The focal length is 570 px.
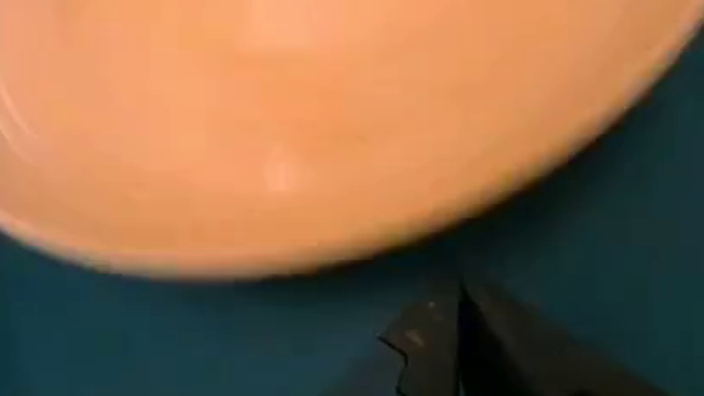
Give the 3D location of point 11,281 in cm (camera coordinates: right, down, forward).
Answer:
(-8.9, 2.2, 15.7)

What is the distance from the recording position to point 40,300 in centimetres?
15.3

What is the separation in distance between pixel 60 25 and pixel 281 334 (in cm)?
10.8

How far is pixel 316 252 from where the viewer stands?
101 mm

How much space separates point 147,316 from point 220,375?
0.082 ft

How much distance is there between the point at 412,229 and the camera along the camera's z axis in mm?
98

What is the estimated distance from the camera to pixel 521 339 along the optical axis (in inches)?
2.84

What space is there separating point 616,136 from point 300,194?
75 mm

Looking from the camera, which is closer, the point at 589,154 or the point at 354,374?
the point at 354,374

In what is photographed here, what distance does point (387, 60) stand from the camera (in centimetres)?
14.3

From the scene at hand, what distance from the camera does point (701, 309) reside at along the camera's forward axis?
0.113 m

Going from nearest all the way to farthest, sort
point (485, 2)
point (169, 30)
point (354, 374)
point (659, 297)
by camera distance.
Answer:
point (354, 374) → point (659, 297) → point (485, 2) → point (169, 30)

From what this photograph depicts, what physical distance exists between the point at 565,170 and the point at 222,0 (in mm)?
105

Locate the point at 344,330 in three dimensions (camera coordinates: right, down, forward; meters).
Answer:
(-0.002, 0.031, 0.131)

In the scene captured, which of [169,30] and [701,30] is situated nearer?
[701,30]

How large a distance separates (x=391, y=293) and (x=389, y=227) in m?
0.035

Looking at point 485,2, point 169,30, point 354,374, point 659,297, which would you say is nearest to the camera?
point 354,374

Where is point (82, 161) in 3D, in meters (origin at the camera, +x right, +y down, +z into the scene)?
(-0.064, -0.009, 0.141)

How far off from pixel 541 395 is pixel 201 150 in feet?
0.355

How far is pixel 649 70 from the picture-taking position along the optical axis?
0.089m

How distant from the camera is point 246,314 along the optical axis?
0.452 ft

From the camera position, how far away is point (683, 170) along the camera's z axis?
0.122 meters
